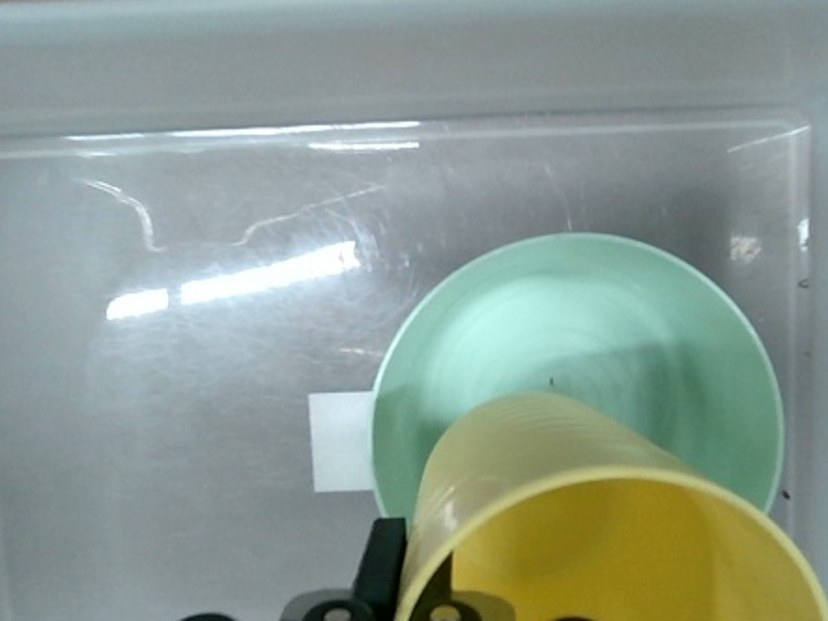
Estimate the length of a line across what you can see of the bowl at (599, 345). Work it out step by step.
Actual size ≈ 12.5 cm
Edge pixels: (376, 377), (772, 367)
Size in the image = √((772 − 376)² + (377 − 367)²) = 396 px
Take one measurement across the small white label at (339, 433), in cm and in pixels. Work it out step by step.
Actual size ≈ 3.5 cm
Edge pixels: (339, 394), (341, 491)
Size in the image = √((341 − 339)² + (491 − 394)²) = 97 px
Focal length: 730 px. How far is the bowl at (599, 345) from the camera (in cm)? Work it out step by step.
Depth = focal length × actual size / size in the image = 730 × 12.5 / 396 = 23.0 cm
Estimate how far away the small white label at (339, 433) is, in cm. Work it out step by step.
Depth = focal length × actual size / size in the image = 730 × 3.5 / 97 = 26.3 cm
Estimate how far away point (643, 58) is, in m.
0.189
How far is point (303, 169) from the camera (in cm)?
24.8
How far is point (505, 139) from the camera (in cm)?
24.6
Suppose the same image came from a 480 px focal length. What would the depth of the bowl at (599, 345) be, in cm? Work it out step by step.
Depth = focal length × actual size / size in the image = 480 × 12.5 / 396 = 15.2 cm
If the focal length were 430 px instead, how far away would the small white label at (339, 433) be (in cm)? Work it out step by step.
Depth = focal length × actual size / size in the image = 430 × 3.5 / 97 = 15.5 cm
